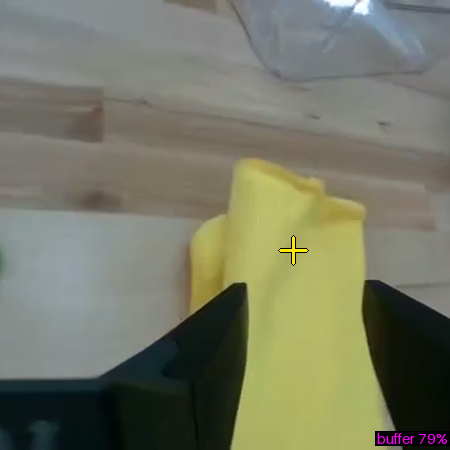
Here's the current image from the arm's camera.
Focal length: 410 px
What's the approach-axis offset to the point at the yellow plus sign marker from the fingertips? 106 millimetres.
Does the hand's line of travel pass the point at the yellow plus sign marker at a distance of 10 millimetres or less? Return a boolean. False
